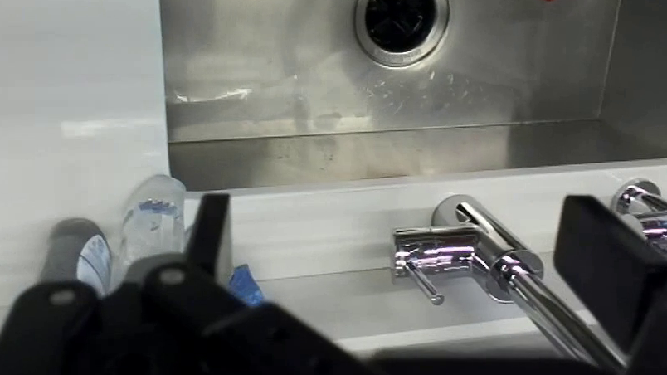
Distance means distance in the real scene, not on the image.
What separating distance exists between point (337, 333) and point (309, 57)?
1.059ft

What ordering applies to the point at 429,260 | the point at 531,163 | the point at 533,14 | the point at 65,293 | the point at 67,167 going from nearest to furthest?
the point at 65,293, the point at 67,167, the point at 429,260, the point at 531,163, the point at 533,14

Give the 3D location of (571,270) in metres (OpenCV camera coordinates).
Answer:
(0.059, 0.020, 0.161)

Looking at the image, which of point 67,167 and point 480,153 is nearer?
point 67,167

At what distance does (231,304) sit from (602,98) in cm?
82.2

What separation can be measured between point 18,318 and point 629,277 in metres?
0.12

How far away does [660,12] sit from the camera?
0.73 metres

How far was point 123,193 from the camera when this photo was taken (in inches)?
20.41

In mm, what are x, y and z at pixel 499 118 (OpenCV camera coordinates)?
(210, -90, 798)

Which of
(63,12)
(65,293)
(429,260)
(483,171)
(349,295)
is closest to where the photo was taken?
(65,293)

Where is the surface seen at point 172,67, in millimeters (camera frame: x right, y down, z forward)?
(-178, -133, 656)

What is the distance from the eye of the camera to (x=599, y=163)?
2.192 ft

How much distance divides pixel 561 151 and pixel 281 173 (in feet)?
1.09

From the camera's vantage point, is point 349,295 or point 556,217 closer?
point 349,295

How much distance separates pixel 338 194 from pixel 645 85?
428mm

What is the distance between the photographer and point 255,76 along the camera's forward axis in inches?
27.08

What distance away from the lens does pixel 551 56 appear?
784 millimetres

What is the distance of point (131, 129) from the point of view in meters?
0.50

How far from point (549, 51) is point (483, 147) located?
16.4 cm

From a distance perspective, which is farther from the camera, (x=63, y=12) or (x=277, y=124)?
(x=277, y=124)

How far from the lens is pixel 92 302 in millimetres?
105

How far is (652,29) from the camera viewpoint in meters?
0.74

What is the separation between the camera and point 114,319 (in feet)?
0.36
